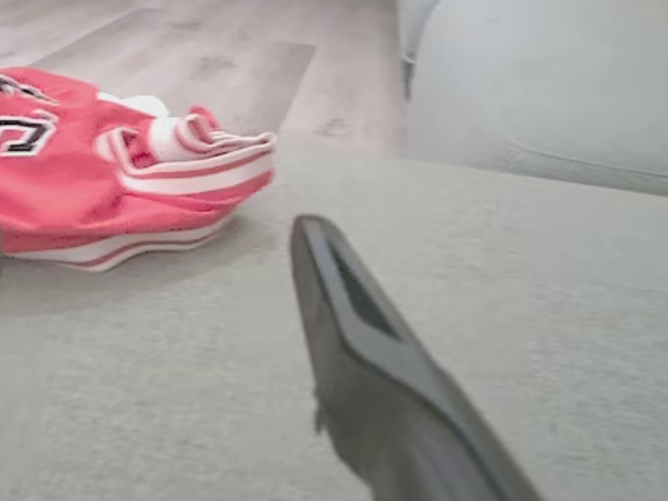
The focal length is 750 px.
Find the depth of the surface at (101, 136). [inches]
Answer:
15.1
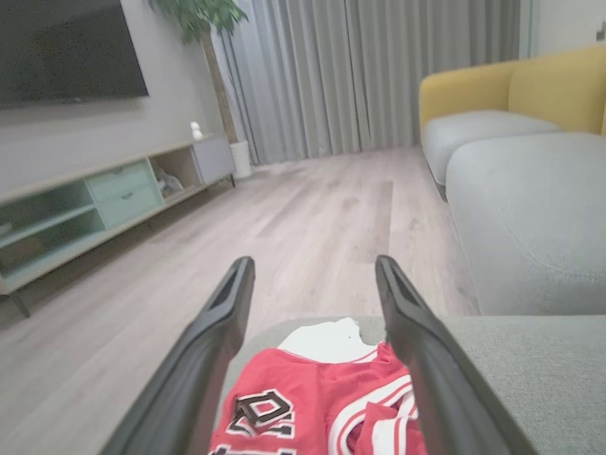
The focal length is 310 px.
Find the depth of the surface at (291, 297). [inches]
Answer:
44.2
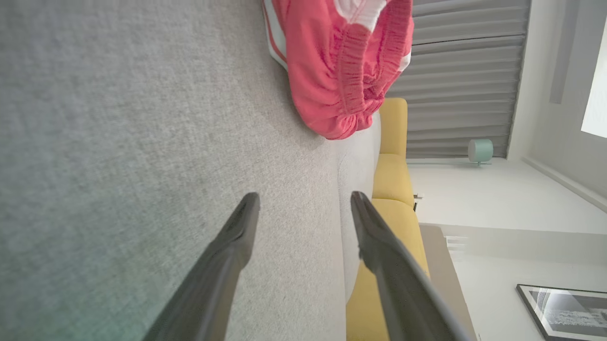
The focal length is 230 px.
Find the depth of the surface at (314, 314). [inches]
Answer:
10.0
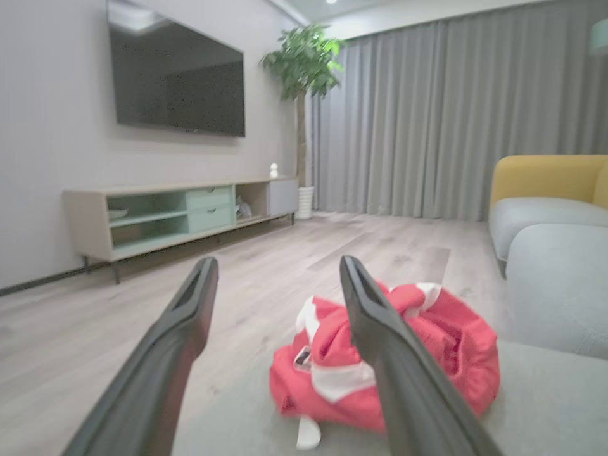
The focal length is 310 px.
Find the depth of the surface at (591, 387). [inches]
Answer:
13.1
